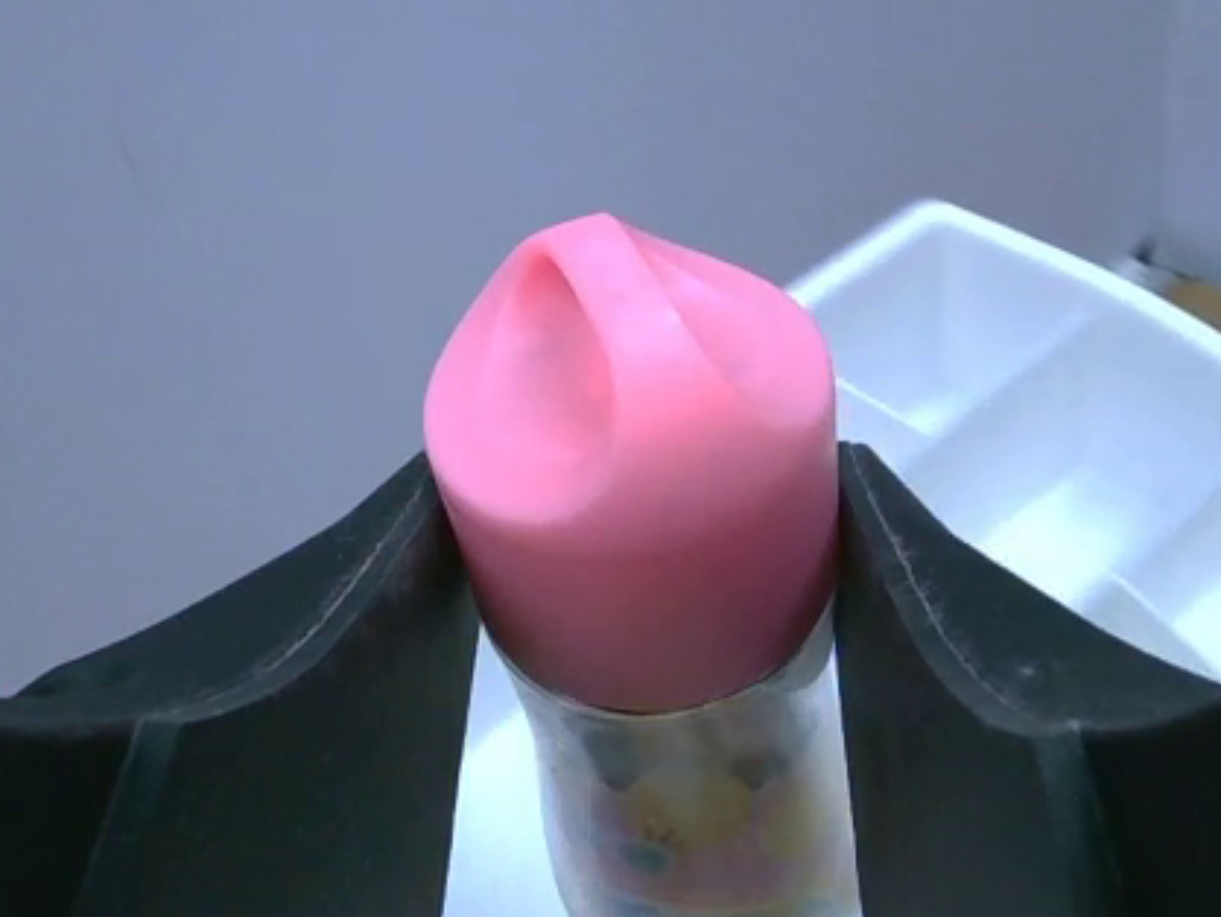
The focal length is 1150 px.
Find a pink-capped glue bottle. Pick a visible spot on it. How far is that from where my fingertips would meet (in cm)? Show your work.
Where the fingertips would meet: at (662, 468), depth ≈ 14.9 cm
Pink-capped glue bottle: at (629, 398), depth ≈ 10.9 cm
Forward = object depth - fingertip depth = 10.9 - 14.9 = -4.0 cm
Right of the fingertips ≈ -0.1 cm
Down from the fingertips ≈ -1.2 cm
Total distance = √(forward² + right² + down²) = √((-4.0)² + (-0.1)² + (-1.2)²) = 4.2 cm
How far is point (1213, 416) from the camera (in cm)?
27.3
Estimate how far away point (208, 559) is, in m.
0.359
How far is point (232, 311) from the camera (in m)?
0.334
